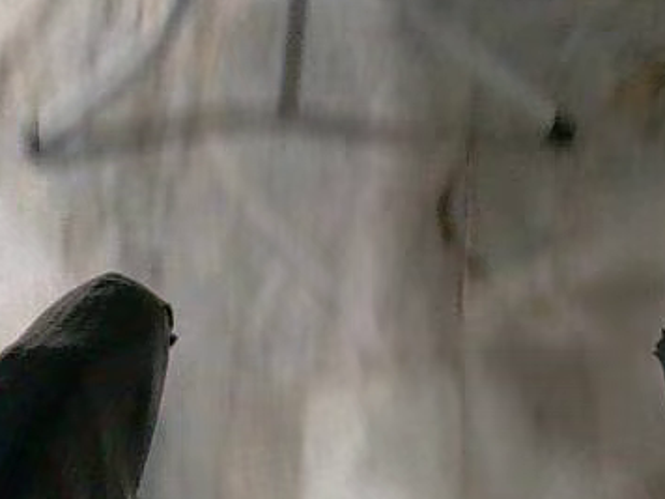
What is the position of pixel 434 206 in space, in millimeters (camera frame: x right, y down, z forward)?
(107, -45, 803)

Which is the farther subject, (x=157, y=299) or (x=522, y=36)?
(x=522, y=36)

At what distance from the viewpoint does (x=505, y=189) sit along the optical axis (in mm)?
806

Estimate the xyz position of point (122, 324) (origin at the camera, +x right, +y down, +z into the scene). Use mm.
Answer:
(-23, 8, 83)

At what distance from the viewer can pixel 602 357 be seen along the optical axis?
0.729 m

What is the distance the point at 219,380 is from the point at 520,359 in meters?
0.294

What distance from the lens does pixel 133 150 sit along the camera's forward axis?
848mm

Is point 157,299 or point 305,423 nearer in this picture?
point 157,299

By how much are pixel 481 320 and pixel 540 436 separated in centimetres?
12.6

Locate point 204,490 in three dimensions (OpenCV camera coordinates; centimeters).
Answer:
(-11.9, 22.5, 69.8)

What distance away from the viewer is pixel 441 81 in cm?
85.6

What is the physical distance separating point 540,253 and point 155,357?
725mm

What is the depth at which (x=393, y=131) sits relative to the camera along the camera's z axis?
838mm

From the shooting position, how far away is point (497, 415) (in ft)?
2.318

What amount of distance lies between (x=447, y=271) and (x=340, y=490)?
24.2 cm

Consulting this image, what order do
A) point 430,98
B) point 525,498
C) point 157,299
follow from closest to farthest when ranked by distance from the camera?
1. point 157,299
2. point 525,498
3. point 430,98

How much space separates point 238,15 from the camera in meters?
0.912

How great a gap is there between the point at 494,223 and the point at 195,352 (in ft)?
1.094

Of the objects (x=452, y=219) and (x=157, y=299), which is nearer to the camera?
(x=157, y=299)

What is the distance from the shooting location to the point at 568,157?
815mm

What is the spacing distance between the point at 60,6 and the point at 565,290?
0.680 metres

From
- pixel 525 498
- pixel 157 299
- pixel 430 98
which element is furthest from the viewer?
pixel 430 98

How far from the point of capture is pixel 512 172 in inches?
32.01
